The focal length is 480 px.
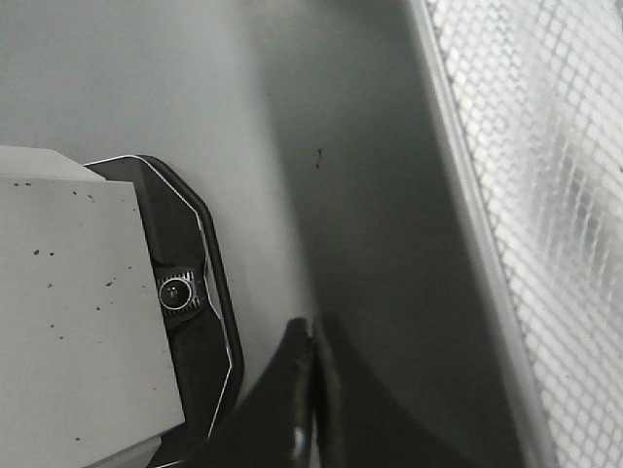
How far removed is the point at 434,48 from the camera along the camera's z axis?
0.802ft

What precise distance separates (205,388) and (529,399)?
0.738m

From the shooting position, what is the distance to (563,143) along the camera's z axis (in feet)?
0.772

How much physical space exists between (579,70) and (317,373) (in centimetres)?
22.5

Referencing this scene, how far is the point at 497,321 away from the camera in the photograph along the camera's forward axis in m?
0.222

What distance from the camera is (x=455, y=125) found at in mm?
238

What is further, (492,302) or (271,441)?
(492,302)

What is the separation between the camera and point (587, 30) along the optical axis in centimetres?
24.5

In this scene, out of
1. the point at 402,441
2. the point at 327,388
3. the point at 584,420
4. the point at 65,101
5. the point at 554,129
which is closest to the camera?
the point at 402,441

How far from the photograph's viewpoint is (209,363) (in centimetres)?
88.2

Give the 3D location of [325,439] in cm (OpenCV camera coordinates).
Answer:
(0.3, 4.0, 8.9)

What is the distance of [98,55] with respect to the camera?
1.078 meters

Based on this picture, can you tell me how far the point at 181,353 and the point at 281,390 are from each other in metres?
0.850

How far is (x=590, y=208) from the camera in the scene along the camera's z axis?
231 mm

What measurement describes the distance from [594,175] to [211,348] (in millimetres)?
779

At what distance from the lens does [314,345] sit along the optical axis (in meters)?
0.099

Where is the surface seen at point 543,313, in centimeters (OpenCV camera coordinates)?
(10.7, 4.1, 22.1)

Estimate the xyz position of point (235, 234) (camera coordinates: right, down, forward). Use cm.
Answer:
(-14.9, 2.4, 97.4)

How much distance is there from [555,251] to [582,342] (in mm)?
43

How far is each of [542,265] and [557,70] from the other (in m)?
0.098

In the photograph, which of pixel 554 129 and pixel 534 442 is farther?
pixel 554 129

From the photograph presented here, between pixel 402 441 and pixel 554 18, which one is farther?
pixel 554 18

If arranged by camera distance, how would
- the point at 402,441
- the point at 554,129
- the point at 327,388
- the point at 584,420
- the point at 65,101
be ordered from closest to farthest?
the point at 402,441 < the point at 327,388 < the point at 584,420 < the point at 554,129 < the point at 65,101
